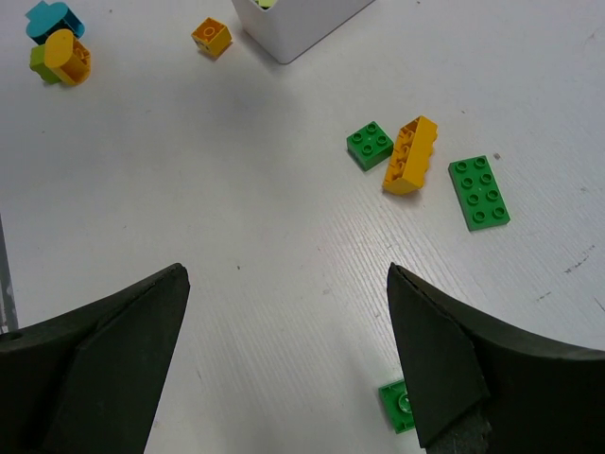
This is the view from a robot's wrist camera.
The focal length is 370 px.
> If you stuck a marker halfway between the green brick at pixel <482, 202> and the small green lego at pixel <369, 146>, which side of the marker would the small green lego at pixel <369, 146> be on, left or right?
left
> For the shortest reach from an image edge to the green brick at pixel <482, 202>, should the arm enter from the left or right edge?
right
